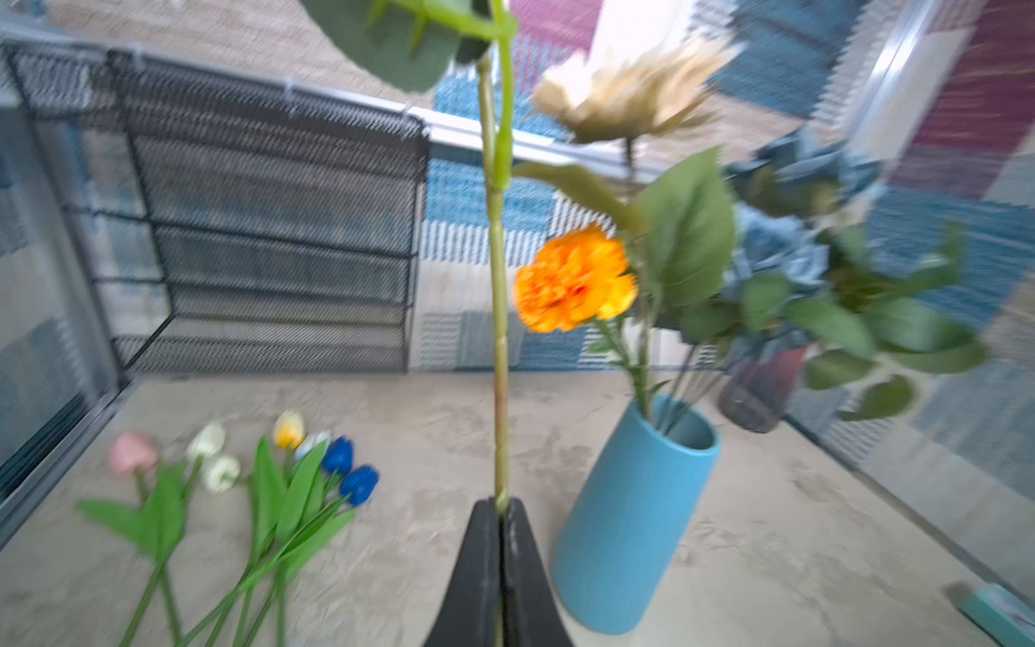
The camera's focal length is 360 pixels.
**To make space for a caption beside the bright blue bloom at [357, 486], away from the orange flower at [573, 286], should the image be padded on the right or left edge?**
left

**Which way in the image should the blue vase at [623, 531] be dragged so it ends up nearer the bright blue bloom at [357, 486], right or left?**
left

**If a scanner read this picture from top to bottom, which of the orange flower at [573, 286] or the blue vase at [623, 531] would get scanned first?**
the orange flower

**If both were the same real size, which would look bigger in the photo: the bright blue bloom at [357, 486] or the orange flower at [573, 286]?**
the orange flower

